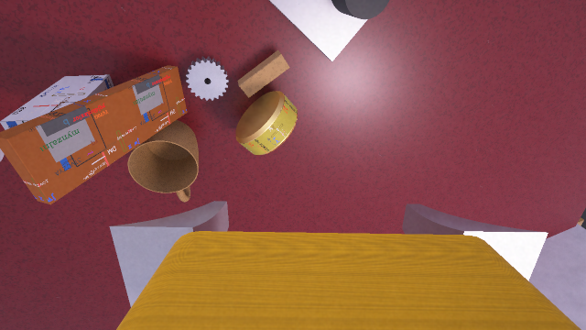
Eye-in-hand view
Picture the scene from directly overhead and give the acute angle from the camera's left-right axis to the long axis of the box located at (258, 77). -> about 32°
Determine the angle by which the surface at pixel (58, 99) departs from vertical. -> about 0°
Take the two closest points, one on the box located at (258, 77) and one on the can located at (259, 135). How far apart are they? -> about 0.012 m
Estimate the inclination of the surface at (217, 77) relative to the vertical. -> about 90°
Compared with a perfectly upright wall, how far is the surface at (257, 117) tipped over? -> about 0°
